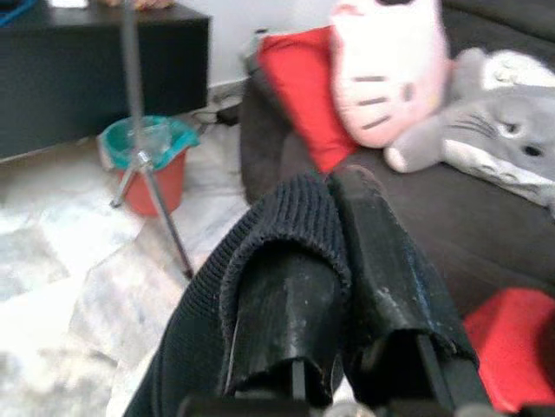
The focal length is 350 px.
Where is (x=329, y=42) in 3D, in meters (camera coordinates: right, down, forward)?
(0.121, -0.377, 0.837)

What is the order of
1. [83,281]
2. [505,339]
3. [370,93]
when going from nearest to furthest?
[505,339]
[370,93]
[83,281]

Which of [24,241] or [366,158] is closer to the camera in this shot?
[366,158]

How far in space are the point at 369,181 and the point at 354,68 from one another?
2.349ft

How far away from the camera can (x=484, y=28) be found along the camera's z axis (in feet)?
3.35

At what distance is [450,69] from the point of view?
35.55 inches

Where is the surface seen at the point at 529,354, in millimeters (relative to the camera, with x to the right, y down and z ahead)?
(350, 214, 497)

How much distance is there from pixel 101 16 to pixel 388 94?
2.679 feet

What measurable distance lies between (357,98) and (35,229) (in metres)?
0.99

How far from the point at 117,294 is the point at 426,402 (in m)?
1.00

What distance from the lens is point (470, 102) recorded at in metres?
0.78

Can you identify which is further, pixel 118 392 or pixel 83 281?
pixel 83 281

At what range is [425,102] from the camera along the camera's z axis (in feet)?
2.63

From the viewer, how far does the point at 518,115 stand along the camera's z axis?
0.72 meters

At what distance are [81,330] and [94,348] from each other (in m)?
0.06

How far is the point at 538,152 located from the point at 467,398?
2.719 feet

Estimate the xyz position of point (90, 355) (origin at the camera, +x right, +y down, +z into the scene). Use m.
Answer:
(-0.430, 0.352, 0.805)

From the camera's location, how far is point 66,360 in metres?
0.79

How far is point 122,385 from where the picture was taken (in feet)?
2.52

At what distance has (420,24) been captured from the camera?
2.604 ft

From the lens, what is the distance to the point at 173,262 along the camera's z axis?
40.62 inches

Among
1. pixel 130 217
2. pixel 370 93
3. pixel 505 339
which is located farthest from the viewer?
pixel 130 217

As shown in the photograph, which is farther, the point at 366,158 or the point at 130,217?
the point at 130,217
